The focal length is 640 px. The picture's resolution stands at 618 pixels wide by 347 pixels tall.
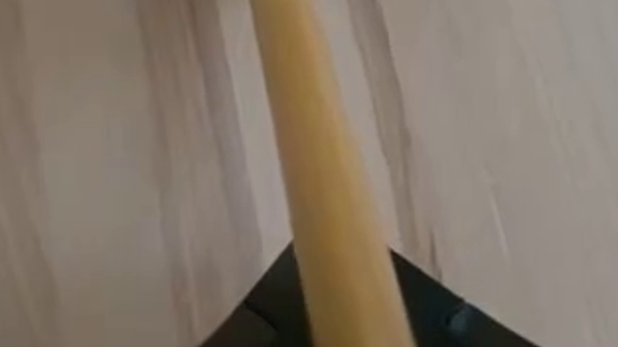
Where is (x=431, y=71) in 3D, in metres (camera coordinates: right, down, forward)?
(0.034, -0.028, 0.178)

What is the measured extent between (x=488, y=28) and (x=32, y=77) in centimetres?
12.8

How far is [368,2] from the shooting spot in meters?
0.174

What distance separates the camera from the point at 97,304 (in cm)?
13.3

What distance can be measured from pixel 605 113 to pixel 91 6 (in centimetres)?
15.5

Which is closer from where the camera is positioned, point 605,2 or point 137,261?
point 137,261

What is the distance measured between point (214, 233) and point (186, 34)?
0.048 m

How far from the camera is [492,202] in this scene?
17.8 cm

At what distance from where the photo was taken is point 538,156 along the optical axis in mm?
188

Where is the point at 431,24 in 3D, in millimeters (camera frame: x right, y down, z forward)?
(35, -43, 181)

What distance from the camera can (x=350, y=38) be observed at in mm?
169

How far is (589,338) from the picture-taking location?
183mm

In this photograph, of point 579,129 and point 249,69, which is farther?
point 579,129

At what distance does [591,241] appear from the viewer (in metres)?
0.190

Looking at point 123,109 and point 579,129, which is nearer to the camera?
point 123,109

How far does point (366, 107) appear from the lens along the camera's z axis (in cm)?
16.7

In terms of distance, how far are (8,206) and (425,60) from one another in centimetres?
11.3
